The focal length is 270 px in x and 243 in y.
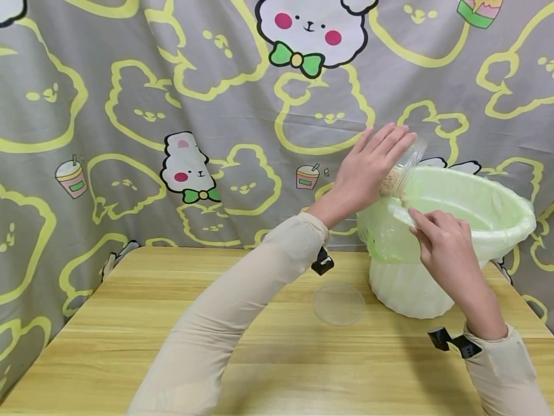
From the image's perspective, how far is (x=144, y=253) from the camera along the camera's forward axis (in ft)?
2.508

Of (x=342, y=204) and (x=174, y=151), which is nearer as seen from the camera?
(x=342, y=204)

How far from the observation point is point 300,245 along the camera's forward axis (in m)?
0.331

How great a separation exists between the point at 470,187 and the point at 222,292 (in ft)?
1.743

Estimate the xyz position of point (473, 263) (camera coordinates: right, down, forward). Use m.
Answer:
(0.250, 0.078, 0.311)

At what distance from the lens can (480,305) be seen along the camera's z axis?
0.963ft

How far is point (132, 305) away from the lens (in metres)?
0.622

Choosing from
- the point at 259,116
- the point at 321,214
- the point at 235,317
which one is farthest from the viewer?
the point at 259,116

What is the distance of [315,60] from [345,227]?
429 mm

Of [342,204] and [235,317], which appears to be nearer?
[235,317]

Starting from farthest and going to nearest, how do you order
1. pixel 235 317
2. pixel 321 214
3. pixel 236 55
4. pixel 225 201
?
pixel 225 201
pixel 236 55
pixel 321 214
pixel 235 317

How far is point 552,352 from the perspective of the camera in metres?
0.460

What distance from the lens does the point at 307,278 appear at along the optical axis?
0.675 metres

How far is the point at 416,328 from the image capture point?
1.710ft

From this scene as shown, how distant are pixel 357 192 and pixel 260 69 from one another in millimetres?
325

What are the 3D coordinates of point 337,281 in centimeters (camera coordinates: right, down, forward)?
(15.0, 20.2, 64.5)

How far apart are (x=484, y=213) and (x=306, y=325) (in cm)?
45.2

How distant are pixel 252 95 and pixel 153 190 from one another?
0.345m

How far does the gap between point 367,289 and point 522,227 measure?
34.8 cm

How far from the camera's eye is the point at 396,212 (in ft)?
1.330

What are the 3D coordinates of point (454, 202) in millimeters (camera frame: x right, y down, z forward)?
(397, -12, 553)

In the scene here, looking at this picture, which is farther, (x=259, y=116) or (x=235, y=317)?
(x=259, y=116)

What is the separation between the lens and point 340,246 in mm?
735
